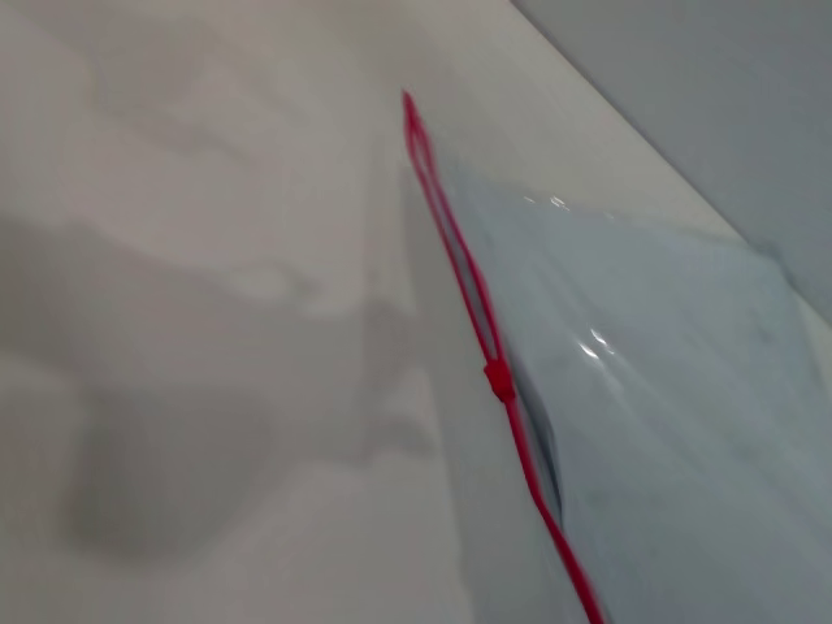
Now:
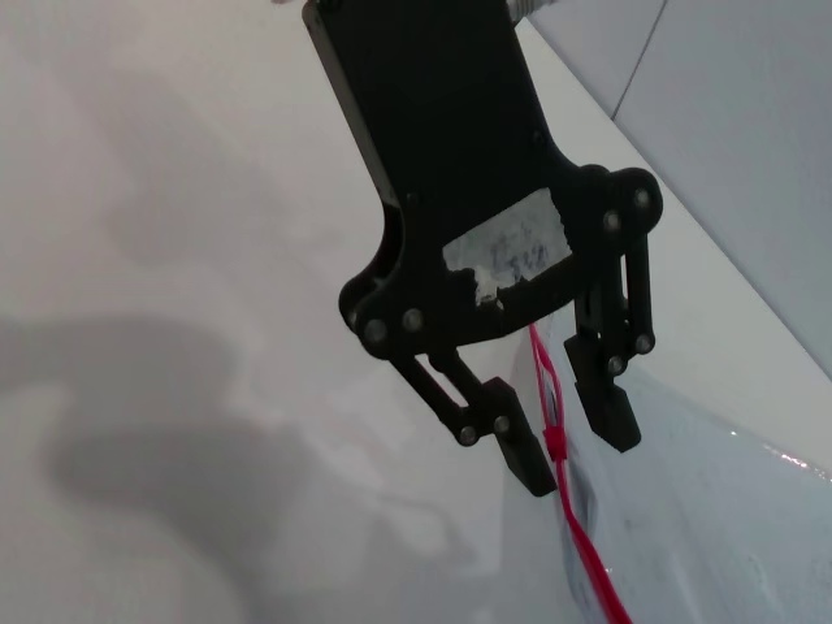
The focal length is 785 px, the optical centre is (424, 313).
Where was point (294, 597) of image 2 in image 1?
[128, 460]
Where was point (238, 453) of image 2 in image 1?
[48, 316]
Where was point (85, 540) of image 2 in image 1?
out of view
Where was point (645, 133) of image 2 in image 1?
out of view
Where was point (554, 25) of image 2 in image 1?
out of view
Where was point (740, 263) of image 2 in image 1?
[604, 86]
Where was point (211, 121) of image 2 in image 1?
out of view
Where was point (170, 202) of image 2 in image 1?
out of view
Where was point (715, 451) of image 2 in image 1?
[587, 268]
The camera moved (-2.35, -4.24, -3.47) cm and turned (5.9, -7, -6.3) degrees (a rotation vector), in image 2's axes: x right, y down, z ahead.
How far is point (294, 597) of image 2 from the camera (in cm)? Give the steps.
Match in image 1: (128, 460)
Lens distortion: small
With the camera's turn undone = (128, 460) rotated by (-5.9, 7, 6.3) degrees = (210, 510)
Parallax in y = 510 - 597 = -87 px
Pixels from centre = 510 - 313 = 197 px
Depth = (focal length * move down - pixels from centre * move ahead) / parallax = (785 * (-4.24) - 197 * (-3.47)) / (-87) = (-3328.4 - (-683.59)) / (-87) = -2644.81 / (-87) = 30.4 cm
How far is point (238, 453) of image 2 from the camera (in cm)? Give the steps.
Match in image 1: (48, 316)
Lens distortion: small
With the camera's turn undone = (48, 316) rotated by (-5.9, 7, 6.3) degrees = (156, 361)
Parallax in y = 361 - 453 = -92 px
Pixels from centre = 361 - 313 = 48 px
Depth = (focal length * move down - pixels from centre * move ahead) / parallax = (785 * (-4.24) - 48 * (-3.47)) / (-92) = (-3328.4 - (-166.56)) / (-92) = -3161.84 / (-92) = 34.4 cm
